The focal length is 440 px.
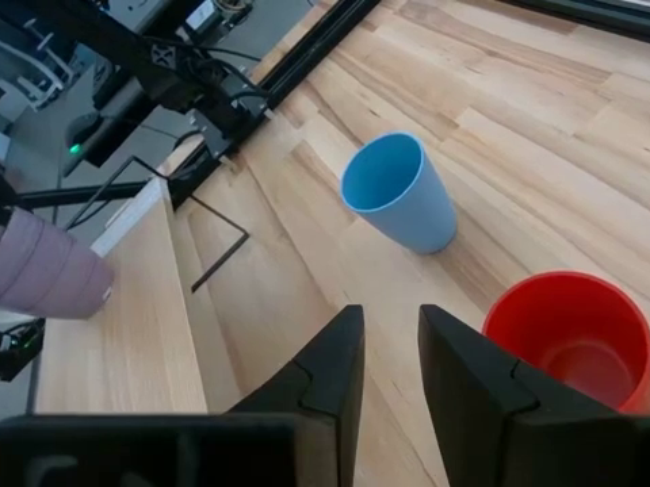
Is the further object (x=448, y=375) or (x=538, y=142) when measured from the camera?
(x=538, y=142)

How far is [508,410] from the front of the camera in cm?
6.0

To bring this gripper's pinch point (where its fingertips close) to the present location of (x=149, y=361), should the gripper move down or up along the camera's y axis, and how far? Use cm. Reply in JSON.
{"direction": "down", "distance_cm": 7.2}

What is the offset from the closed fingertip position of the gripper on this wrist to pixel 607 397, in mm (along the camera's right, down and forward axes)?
(166, 81, 162)

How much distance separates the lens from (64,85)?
4.022m

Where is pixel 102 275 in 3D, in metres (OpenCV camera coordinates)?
(-0.214, 0.031, 0.439)

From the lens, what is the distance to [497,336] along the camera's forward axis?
0.856 ft

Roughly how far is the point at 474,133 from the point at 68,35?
51.4 centimetres

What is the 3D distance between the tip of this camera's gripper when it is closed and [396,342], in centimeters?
29.3

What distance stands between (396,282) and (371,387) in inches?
3.99

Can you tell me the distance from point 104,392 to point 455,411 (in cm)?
35.8

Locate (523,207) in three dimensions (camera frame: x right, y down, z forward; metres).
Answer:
(0.176, -0.032, 0.376)

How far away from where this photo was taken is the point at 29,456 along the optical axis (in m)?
0.037

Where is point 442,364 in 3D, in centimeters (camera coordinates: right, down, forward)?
(2.4, 2.5, 8.8)

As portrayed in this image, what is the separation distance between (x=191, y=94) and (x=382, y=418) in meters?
0.550

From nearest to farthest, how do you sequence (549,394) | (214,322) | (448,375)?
(549,394)
(448,375)
(214,322)

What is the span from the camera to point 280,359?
46.4 centimetres

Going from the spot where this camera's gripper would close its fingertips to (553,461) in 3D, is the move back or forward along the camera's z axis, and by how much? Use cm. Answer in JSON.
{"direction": "back", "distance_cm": 5.8}

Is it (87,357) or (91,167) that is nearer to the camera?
(87,357)

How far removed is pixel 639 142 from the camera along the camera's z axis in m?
0.339

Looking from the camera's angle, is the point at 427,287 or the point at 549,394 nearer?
the point at 549,394

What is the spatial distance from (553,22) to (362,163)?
0.284 metres

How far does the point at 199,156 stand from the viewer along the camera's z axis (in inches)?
30.34

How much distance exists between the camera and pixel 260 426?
0.116 ft

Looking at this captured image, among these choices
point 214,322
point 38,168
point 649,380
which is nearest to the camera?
point 649,380

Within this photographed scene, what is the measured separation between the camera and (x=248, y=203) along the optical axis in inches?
25.53

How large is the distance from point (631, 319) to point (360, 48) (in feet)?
1.886
